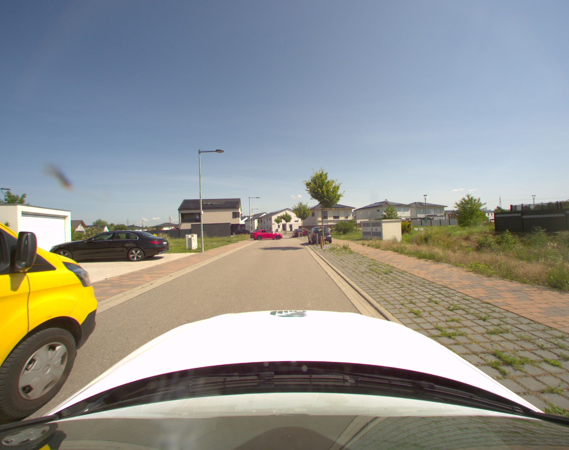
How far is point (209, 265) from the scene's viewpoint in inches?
361

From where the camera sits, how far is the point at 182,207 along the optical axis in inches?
1996

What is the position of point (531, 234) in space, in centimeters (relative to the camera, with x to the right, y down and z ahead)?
(2010, 78, 1810)

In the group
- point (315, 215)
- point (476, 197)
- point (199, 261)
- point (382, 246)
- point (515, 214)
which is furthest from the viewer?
point (315, 215)

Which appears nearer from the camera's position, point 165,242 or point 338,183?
point 165,242

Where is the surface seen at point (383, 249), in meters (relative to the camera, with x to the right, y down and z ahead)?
(5.27, 1.31, 11.90)

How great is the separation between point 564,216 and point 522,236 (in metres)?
2.69

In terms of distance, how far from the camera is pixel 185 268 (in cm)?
849

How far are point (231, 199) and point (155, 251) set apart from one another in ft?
154

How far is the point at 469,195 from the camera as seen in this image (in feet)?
96.4

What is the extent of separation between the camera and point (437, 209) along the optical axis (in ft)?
215

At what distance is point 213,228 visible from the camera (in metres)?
48.8

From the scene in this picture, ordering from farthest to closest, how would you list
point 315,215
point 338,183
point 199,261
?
1. point 315,215
2. point 338,183
3. point 199,261

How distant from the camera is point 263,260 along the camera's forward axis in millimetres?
10417

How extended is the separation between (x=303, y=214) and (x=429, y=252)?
85.7 ft

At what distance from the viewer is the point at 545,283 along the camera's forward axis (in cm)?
462

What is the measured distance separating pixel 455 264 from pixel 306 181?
1047 centimetres

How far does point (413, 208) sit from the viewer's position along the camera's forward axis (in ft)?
213

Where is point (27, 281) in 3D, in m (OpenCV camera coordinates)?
(-2.16, 0.47, 1.86)

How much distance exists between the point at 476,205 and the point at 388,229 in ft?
61.8

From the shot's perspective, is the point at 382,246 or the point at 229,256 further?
the point at 382,246

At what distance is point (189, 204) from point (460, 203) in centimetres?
5143

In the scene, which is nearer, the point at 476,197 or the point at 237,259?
the point at 237,259
